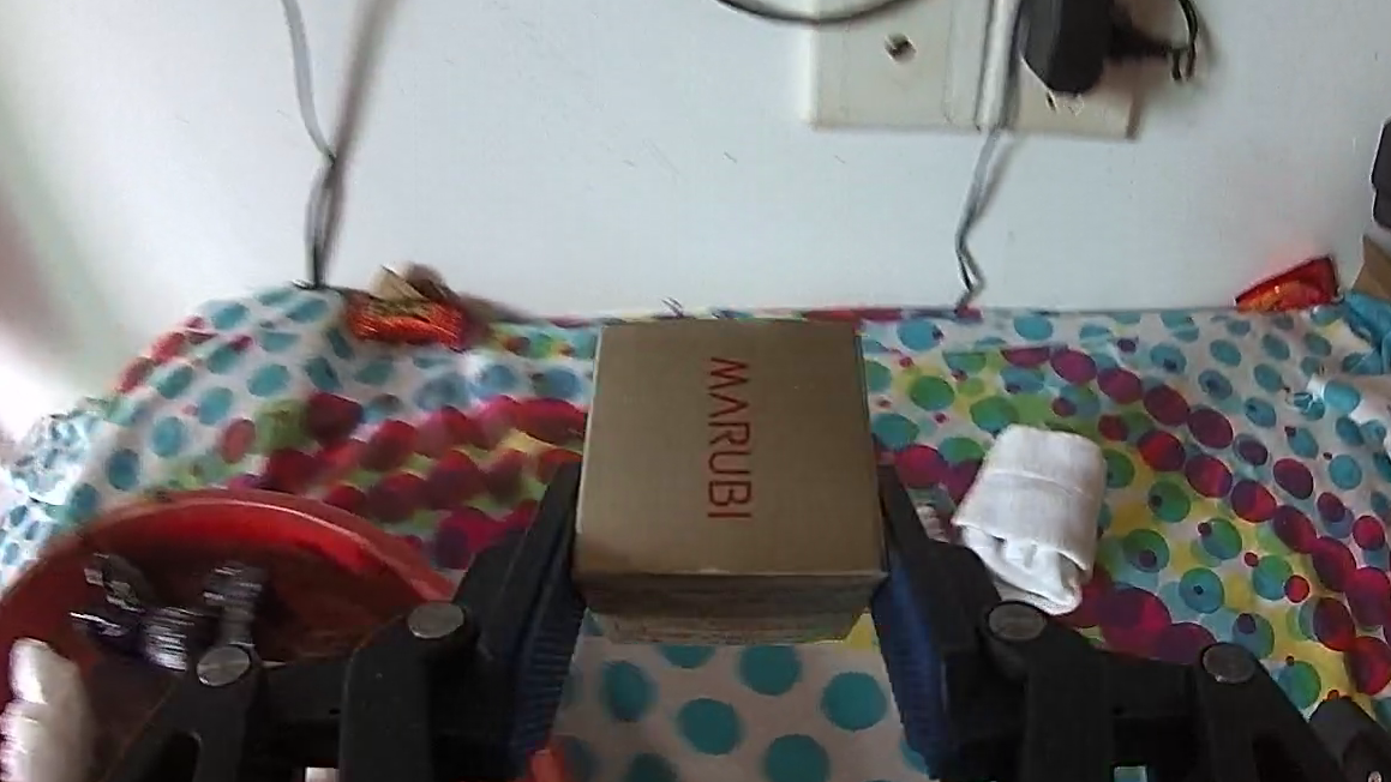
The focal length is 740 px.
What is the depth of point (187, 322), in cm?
37.2
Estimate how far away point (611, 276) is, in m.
0.407
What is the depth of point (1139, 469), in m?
0.316
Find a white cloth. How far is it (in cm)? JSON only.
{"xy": [1026, 517], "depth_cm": 25.3}
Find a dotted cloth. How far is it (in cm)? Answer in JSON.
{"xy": [1293, 506], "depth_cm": 28.1}
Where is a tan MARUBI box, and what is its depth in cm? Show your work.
Position in the image: (726, 506)
Opposite edges: (582, 479), (874, 482)
Span in pixels = √((874 - 582)² + (482 - 479)²) = 292 px
True span ≈ 4.2 cm
Distance = focal length · true span / span in pixels = 740 · 4.2 / 292 = 10.6 cm
